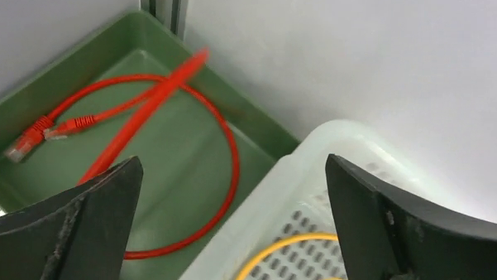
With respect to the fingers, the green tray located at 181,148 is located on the left.
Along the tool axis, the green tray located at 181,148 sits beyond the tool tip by 3.9 inches.
